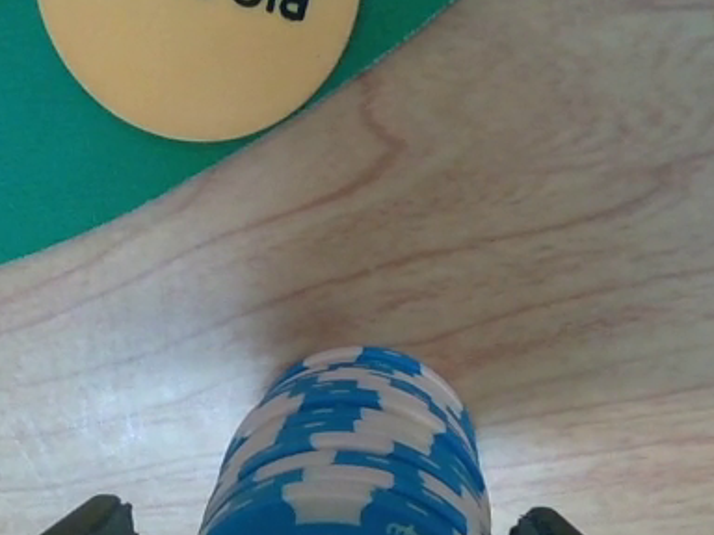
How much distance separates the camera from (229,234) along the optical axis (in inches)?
4.79

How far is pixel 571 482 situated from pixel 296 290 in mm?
59

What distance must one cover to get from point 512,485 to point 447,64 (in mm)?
73

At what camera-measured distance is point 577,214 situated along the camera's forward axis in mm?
117

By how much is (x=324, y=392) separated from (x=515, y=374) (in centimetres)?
3.9

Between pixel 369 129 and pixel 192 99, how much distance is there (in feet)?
0.091

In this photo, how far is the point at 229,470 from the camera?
0.315ft

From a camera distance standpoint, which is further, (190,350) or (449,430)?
(190,350)

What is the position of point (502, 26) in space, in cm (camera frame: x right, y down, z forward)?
(2.2, -3.6, 11.0)

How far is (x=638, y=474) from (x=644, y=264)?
0.038 m

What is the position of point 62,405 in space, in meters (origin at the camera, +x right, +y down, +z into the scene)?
(-0.055, 0.026, 0.132)

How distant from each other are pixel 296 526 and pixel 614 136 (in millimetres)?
75

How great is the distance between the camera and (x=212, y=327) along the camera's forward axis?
0.414ft

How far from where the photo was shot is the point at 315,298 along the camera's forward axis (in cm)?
12.3

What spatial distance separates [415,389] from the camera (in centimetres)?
11.0

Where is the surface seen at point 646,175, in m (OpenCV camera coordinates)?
(0.044, -0.014, 0.115)

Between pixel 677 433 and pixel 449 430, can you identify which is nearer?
pixel 449 430

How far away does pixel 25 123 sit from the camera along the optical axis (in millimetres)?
117

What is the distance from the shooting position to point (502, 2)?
109 millimetres

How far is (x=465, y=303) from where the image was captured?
0.122 m
